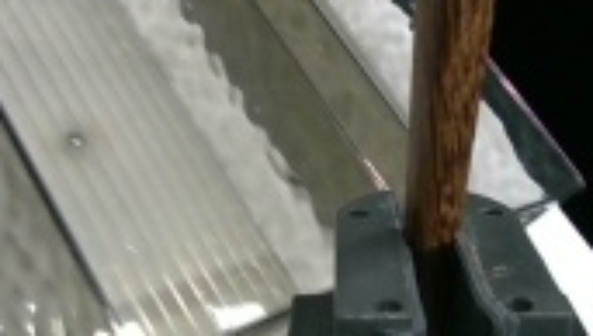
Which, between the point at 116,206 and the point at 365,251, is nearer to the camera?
the point at 365,251

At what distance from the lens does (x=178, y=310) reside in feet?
1.07

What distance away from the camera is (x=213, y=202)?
0.38 metres

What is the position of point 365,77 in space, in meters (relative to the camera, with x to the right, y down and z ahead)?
(0.036, -0.046, 0.386)

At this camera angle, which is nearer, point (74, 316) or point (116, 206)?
point (74, 316)

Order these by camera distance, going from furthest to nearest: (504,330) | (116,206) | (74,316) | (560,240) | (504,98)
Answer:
(560,240)
(504,98)
(116,206)
(74,316)
(504,330)

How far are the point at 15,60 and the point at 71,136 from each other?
4.6 centimetres

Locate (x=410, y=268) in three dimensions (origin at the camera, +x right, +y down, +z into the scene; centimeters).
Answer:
(1.4, 1.2, 8.8)

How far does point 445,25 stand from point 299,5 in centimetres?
33.4

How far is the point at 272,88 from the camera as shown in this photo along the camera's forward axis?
1.217 ft

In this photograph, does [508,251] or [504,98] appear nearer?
[508,251]

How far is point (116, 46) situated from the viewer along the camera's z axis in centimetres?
41.0

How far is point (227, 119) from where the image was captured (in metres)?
0.39

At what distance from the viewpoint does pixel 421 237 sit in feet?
0.31

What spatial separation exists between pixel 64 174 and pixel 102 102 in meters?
0.06

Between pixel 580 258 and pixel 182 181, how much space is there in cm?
33.3

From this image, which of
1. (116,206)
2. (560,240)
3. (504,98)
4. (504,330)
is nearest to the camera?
(504,330)

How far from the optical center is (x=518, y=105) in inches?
18.72

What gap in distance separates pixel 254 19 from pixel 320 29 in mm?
42

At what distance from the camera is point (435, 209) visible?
9.1cm

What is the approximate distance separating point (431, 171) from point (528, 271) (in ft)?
0.05

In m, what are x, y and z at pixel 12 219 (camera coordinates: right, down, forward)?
(-0.089, 0.017, 0.245)

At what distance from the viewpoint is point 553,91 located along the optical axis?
4.022 ft
